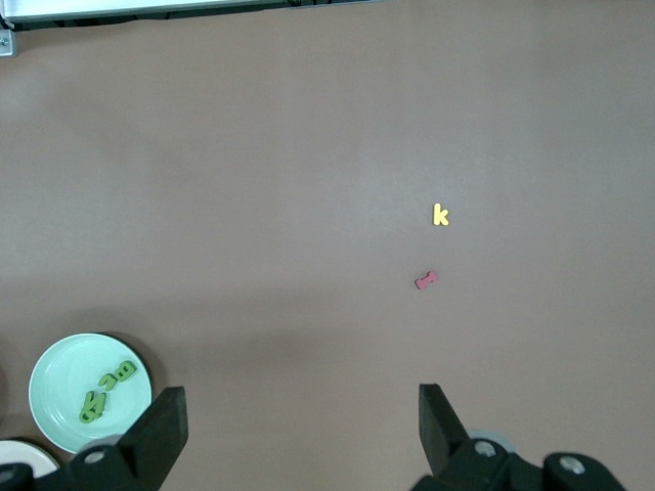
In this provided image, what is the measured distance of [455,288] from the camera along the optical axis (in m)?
0.629

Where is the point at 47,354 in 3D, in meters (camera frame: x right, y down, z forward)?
(-0.447, 0.170, 0.622)

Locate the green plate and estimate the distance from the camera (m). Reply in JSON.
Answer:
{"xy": [59, 376], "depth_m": 0.640}

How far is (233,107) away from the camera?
2.067ft

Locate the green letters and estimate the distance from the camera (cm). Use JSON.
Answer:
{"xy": [110, 381], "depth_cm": 63.3}

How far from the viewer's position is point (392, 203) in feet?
2.059

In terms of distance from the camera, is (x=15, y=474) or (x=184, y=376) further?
(x=184, y=376)

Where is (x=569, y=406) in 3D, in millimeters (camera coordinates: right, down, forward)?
(385, 256, 630)

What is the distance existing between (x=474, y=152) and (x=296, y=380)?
0.461 m

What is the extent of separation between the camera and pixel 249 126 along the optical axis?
630 millimetres

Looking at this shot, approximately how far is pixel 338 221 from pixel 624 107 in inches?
18.90

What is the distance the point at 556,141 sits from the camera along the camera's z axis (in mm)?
616

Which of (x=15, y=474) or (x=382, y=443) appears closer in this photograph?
(x=15, y=474)

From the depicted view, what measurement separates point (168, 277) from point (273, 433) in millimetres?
308

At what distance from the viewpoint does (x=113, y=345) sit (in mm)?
632

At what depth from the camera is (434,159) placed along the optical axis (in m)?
0.623

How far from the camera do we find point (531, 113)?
0.616 metres

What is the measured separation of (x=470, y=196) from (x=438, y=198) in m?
0.050
